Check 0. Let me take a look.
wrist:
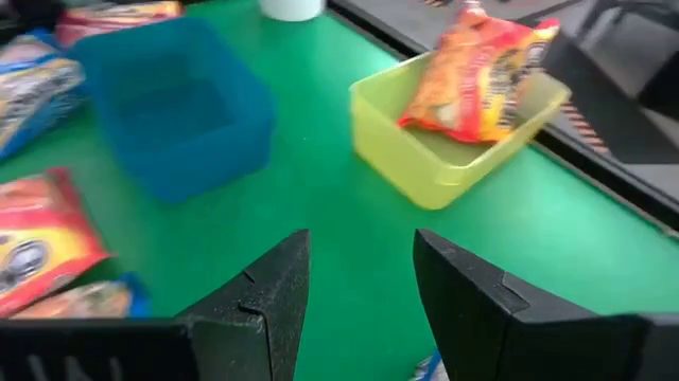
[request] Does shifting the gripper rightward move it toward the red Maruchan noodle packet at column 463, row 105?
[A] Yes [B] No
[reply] A
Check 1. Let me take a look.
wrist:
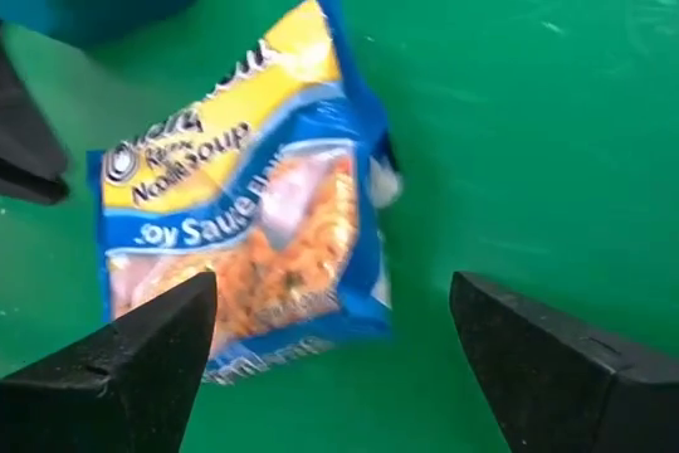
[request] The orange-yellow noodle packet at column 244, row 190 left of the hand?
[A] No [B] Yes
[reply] B
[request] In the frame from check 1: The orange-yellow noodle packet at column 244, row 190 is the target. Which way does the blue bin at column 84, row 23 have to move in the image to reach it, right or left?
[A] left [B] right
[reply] B
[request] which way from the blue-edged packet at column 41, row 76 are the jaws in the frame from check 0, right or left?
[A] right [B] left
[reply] A
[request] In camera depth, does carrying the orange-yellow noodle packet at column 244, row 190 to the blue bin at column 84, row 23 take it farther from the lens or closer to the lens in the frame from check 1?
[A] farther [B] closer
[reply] A
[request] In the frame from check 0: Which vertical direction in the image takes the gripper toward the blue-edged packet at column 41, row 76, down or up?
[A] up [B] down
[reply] A
